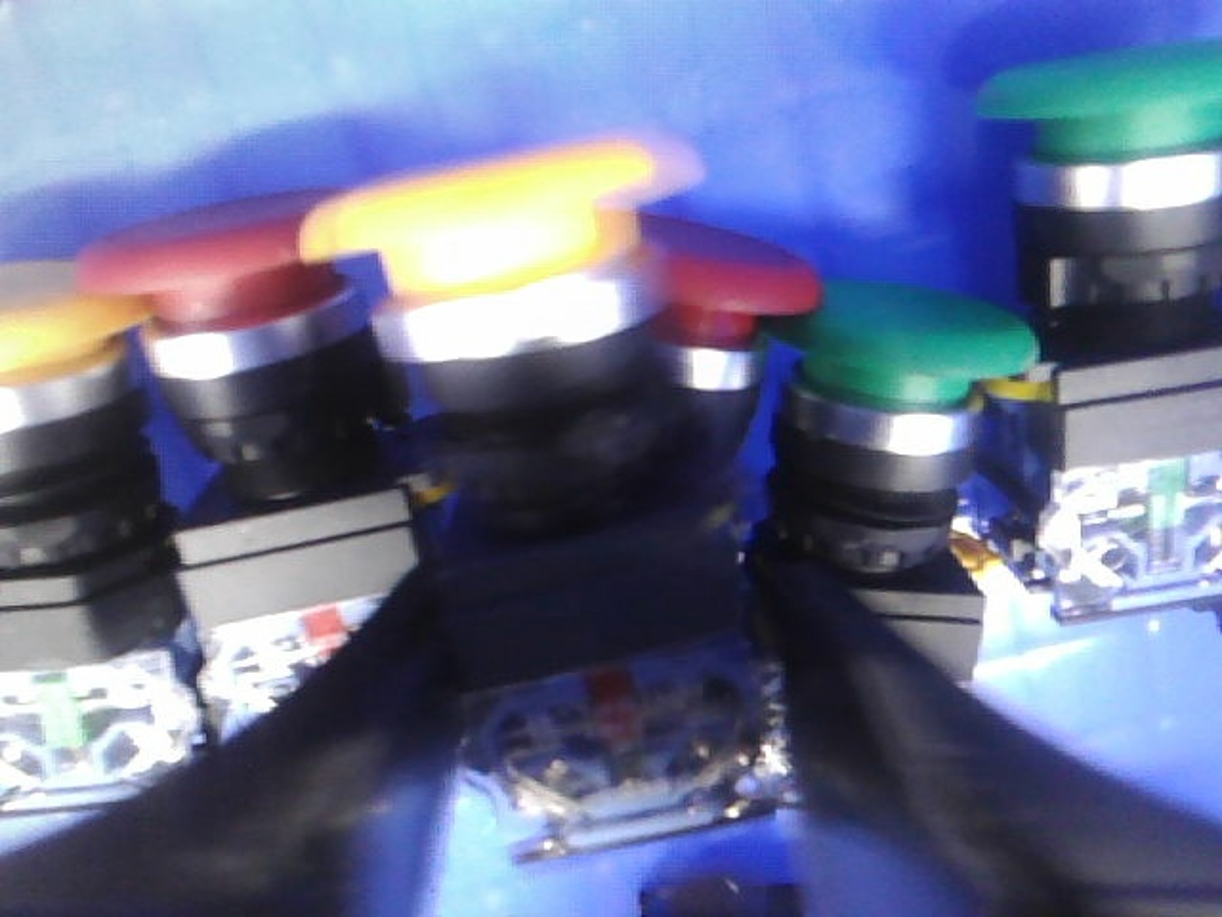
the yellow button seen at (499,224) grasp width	0.5 inches
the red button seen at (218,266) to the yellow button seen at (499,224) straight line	1.5 inches
